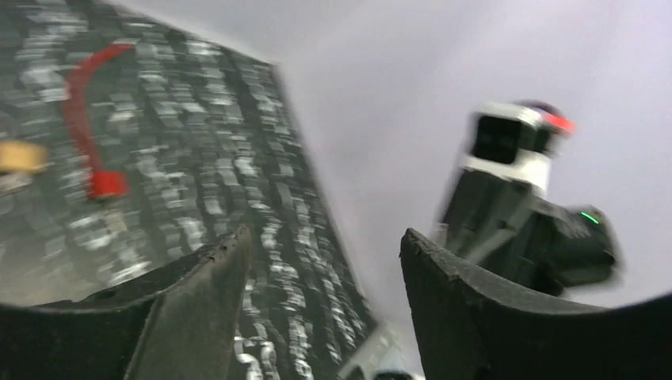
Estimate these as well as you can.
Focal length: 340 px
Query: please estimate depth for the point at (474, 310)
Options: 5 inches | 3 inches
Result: 3 inches
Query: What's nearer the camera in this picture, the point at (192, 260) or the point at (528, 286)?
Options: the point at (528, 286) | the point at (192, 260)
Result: the point at (192, 260)
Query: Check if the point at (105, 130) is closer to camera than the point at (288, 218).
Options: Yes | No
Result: Yes
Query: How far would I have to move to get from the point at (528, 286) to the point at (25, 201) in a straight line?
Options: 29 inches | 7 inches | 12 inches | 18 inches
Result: 18 inches
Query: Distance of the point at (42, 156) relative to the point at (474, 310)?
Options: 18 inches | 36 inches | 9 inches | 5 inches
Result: 18 inches
